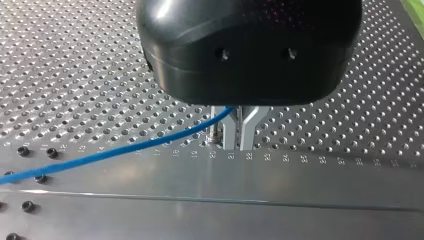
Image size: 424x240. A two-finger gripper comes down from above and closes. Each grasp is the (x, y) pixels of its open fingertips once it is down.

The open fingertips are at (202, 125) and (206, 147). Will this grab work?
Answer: No

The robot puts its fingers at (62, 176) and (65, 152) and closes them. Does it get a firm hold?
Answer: No

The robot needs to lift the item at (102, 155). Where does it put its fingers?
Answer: [[142, 137], [143, 160]]

